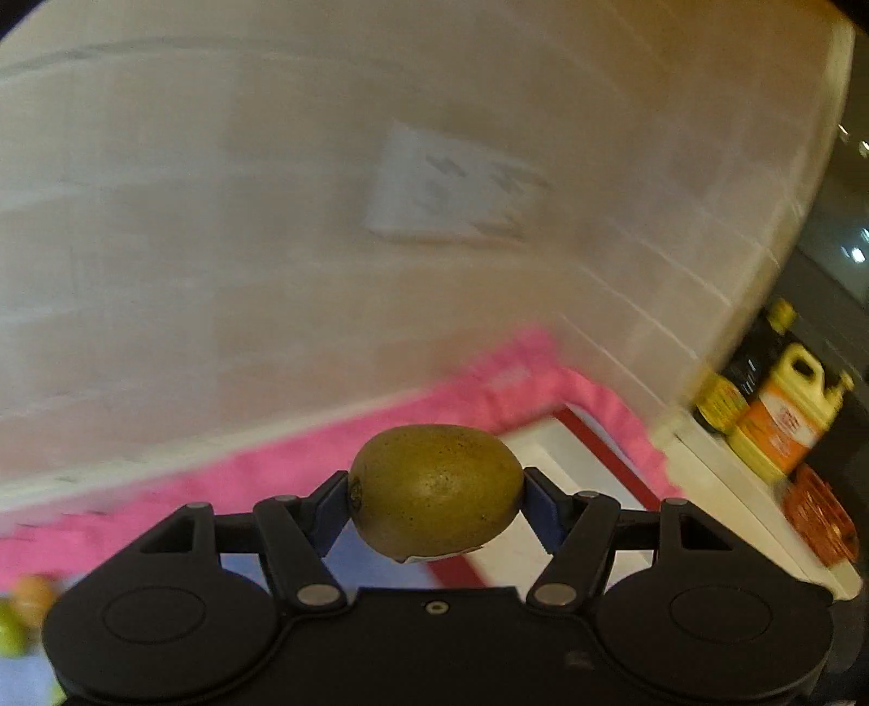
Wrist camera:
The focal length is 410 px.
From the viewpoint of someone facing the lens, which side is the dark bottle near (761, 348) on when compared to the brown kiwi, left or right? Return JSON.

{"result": "left"}

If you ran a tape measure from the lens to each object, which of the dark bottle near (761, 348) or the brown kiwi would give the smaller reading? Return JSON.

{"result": "the brown kiwi"}

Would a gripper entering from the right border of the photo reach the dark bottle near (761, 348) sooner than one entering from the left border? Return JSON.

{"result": "yes"}

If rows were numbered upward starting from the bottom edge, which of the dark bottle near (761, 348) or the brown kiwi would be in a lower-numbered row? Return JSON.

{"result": "the brown kiwi"}

